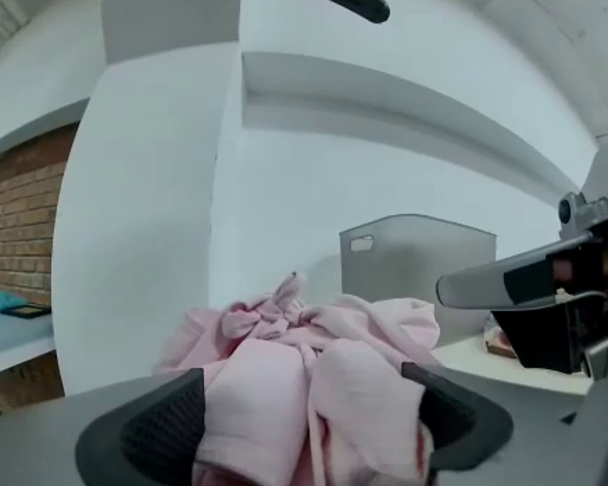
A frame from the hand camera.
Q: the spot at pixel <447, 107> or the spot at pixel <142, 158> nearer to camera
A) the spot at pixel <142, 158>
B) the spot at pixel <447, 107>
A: A
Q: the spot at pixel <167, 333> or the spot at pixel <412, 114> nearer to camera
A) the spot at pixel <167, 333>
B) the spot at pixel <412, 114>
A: A
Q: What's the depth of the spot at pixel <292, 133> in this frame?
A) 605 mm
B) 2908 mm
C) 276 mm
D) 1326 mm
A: A
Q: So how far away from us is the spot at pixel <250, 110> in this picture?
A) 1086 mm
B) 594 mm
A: B
